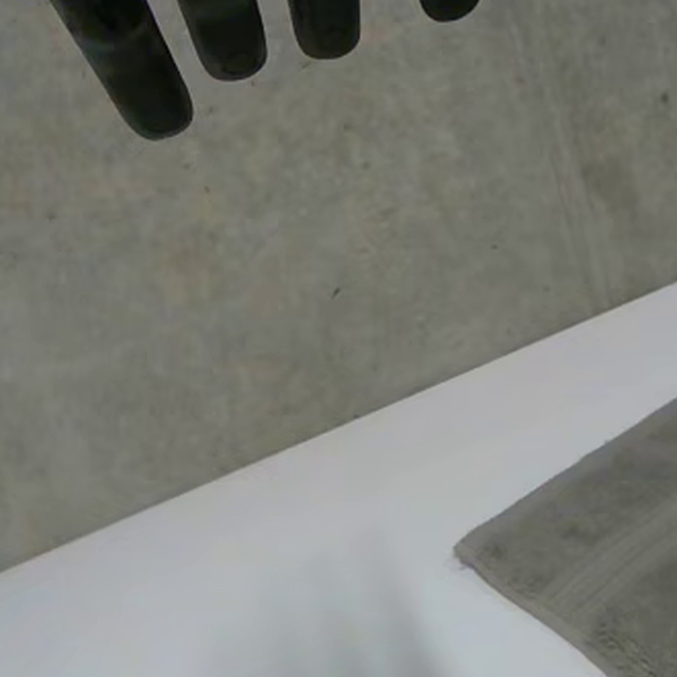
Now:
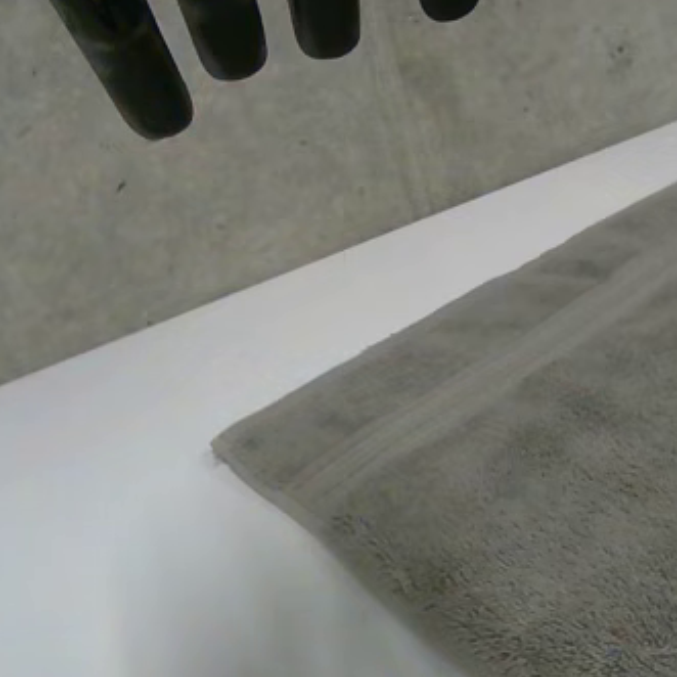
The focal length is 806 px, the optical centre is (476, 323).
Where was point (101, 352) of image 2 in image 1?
[316, 443]
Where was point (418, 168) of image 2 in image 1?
[598, 265]
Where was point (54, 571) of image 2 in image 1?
[332, 666]
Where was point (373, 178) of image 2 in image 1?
[557, 276]
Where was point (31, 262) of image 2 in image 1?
[259, 362]
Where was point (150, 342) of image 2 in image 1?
[360, 435]
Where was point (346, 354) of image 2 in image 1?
[561, 458]
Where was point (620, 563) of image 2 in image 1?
out of view
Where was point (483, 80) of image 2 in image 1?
[660, 180]
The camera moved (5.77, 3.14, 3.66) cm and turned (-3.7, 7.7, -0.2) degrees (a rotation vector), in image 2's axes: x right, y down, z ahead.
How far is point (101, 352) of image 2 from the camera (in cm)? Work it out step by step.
Match in image 1: (316, 443)
Lens distortion: small
With the camera's turn undone = (316, 443) rotated by (3.7, -7.7, 0.2) degrees = (201, 393)
Parallax in x = 201 - 101 = 100 px
Pixels from centre = 201 - 476 = -275 px
Depth = (focal length × move right - pixels from centre × move ahead) / parallax = (806 × 5.77 - (-275) × 3.66) / 100 = (4650.62 - (-1006.5)) / 100 = 5657.12 / 100 = 56.6 cm
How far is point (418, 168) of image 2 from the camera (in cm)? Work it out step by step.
Match in image 1: (598, 265)
Lens distortion: small
With the camera's turn undone = (598, 265) rotated by (3.7, -7.7, 0.2) degrees = (489, 213)
Parallax in x = 489 - 418 = 71 px
Pixels from centre = 489 - 476 = 13 px
Depth = (focal length × move right - pixels from centre × move ahead) / parallax = (806 × 5.77 - 13 × 3.66) / 71 = (4650.62 - 47.58) / 71 = 4603.04 / 71 = 64.8 cm
